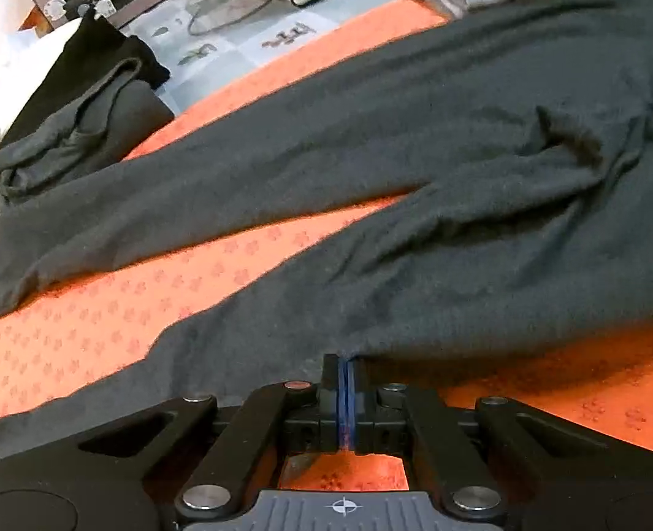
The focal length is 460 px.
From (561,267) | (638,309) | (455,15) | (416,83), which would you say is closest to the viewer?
(638,309)

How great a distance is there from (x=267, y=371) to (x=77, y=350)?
6.77 inches

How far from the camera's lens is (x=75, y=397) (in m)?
0.270

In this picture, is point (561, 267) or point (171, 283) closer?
point (561, 267)

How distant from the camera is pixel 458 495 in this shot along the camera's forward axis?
61mm

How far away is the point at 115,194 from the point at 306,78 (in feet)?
0.630

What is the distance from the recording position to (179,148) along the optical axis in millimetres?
368

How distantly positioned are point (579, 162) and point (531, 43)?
0.525 ft

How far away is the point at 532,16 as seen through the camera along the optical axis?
0.334m

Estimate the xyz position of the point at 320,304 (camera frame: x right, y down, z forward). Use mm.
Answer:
(-3, 21, 243)

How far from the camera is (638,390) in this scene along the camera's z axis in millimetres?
171

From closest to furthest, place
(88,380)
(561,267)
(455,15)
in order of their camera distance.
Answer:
(561,267) < (88,380) < (455,15)

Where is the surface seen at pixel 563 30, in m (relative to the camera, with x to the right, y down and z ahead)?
(0.199, -0.198, 0.315)

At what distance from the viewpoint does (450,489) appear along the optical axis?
2.44 inches

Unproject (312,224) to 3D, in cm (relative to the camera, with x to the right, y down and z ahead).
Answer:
(-0.9, -2.6, 29.6)

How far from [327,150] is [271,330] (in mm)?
136

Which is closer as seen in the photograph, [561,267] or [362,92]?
[561,267]

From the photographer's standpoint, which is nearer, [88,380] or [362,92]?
[88,380]

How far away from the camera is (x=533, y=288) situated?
208 millimetres

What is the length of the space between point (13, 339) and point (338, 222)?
0.311 metres

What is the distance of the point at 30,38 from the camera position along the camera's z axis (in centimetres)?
72.0

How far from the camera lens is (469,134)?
0.903ft

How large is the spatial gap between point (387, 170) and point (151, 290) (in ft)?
0.602
